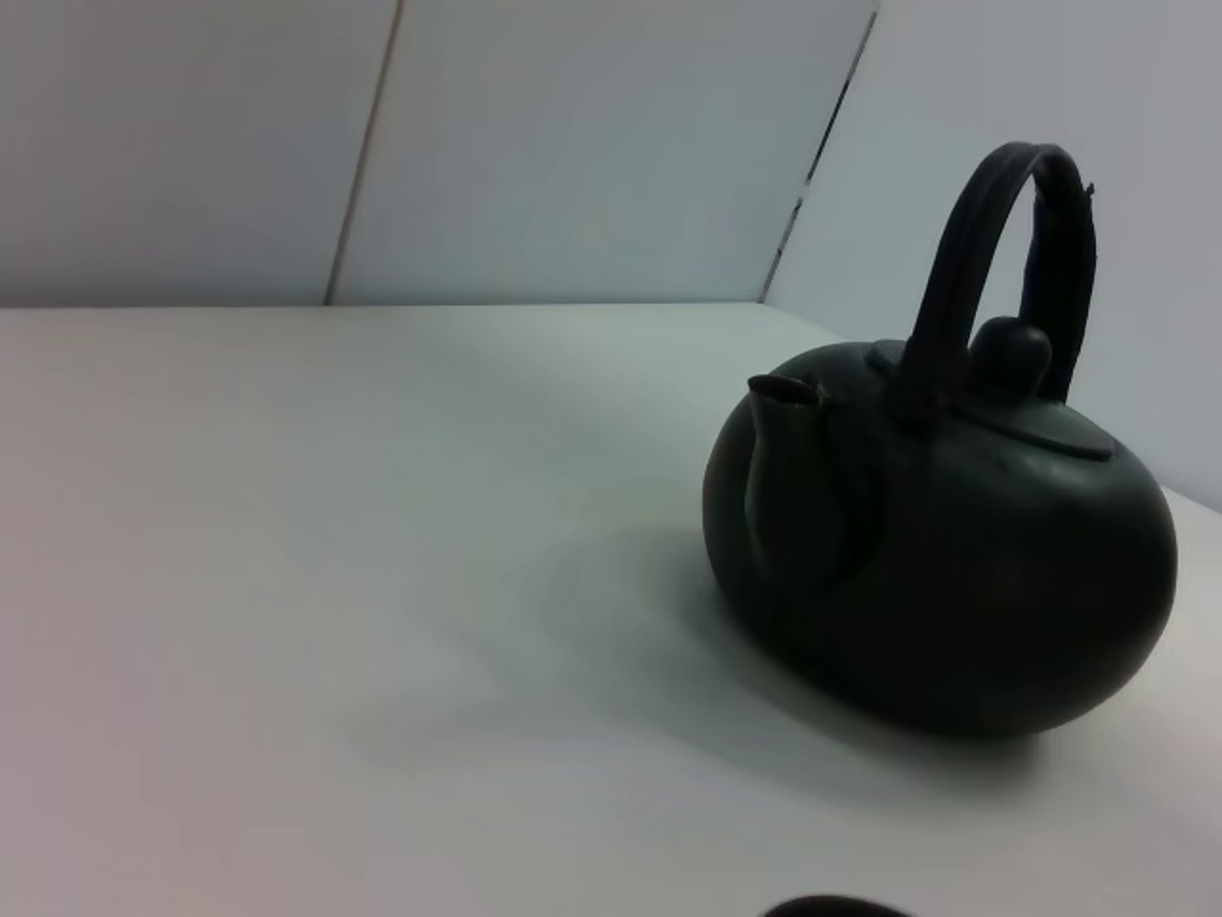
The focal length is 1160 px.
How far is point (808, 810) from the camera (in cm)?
27.5
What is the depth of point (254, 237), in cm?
46.0
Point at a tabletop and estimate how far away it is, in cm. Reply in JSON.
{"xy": [287, 633], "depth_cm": 27.4}
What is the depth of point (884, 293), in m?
0.79
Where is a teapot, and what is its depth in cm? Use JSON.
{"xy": [946, 553], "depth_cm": 28.9}
